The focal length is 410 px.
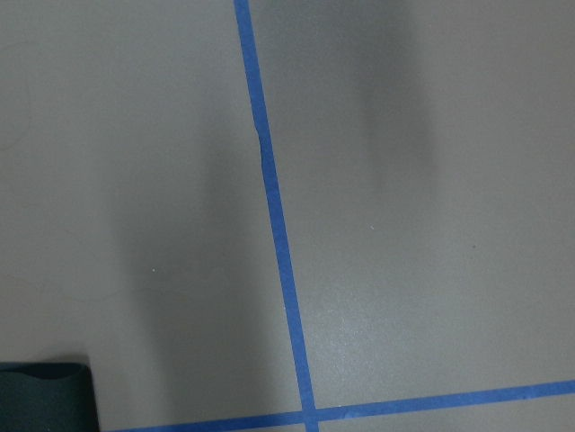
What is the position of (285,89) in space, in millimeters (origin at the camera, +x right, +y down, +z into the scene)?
(-2, -88, 291)

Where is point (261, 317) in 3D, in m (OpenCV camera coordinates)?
(-0.019, 0.077, 0.310)

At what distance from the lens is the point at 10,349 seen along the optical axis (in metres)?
0.33

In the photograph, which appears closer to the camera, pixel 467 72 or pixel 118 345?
pixel 467 72

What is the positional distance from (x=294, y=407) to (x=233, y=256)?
0.12m

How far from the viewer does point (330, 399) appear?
31.1 centimetres

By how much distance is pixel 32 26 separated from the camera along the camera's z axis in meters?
0.30

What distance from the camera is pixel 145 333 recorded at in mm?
319

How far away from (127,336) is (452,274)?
0.25 metres

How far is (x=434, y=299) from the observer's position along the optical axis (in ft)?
0.98

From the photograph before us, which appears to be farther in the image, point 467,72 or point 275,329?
point 275,329

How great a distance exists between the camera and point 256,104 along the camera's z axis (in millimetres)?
294

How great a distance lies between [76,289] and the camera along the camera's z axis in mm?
320

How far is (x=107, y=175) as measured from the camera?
1.012 ft

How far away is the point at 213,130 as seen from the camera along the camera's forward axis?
298mm

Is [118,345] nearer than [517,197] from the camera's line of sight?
No

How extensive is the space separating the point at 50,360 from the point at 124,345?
0.06 meters

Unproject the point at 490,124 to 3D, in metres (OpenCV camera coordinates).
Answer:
(0.139, -0.061, 0.282)

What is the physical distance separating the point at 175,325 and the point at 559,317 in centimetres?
27.9

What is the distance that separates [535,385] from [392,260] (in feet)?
0.45

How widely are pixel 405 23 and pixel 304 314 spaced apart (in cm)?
21.5
